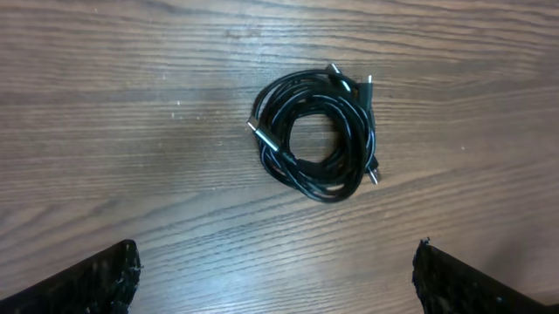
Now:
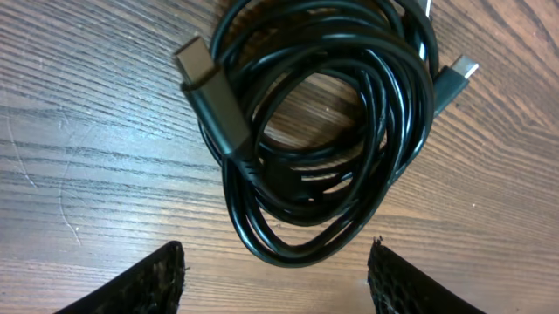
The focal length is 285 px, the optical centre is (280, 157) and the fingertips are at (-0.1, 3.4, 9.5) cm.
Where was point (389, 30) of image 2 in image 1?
[323, 86]
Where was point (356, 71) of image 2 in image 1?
[320, 107]
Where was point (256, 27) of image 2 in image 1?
[271, 107]
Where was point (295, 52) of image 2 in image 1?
[286, 108]
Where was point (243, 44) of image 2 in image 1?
[268, 115]
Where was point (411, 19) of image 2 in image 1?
[333, 76]
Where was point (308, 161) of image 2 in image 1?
[330, 164]
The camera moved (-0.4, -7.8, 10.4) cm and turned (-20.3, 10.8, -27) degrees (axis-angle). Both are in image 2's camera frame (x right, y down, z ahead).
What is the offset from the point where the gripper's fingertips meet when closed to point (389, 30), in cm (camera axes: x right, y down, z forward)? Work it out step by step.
Same point in image 1: (323, 86)
Lens distortion: small
Without the rotation = (323, 86) rotated by (20.3, -10.8, 27) degrees = (329, -10)
Parallax in x = 329 - 389 = -60 px
Pixels from centre = 329 - 280 = 49 px
Depth = (focal length × move right - pixels from centre × move ahead) / parallax = (285 × (-0.4) - 49 × 10.4) / (-60) = (-114 - 509.6) / (-60) = -623.6 / (-60) = 10.4 cm
Right of the camera = (x - centre x) × depth / focal length = (389 - 280) × 10.4 / 285 = 4.0 cm
Down from the camera = (y - centre y) × depth / focal length = (30 - 157) × 10.4 / 285 = -4.6 cm
Offset = (right, down, depth) - fingertips = (4.0, -4.6, 10.4) - (-0.1, 3.4, 9.5) = (4.1, -8.0, 0.9) cm
Is that point where the fingertips would close? no
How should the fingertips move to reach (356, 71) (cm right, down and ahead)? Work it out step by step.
Same point in image 1: (320, 107)
Lens distortion: small
Without the rotation = (320, 107) rotated by (20.3, -10.8, 27) degrees = (315, 11)
Parallax in y = 11 - 71 = -60 px
Pixels from centre = 11 - 157 = -146 px
Depth = (focal length × move down - pixels from centre × move ahead) / parallax = (285 × (-7.8) - (-146) × 10.4) / (-60) = (-2223 - (-1518.4)) / (-60) = -704.6 / (-60) = 11.7 cm
Right of the camera = (x - centre x) × depth / focal length = (356 - 280) × 11.7 / 285 = 3.1 cm
Down from the camera = (y - centre y) × depth / focal length = (71 - 157) × 11.7 / 285 = -3.5 cm
Offset = (right, down, depth) - fingertips = (3.1, -3.5, 11.7) - (-0.1, 3.4, 9.5) = (3.2, -6.9, 2.2) cm
Is that point where the fingertips would close? no
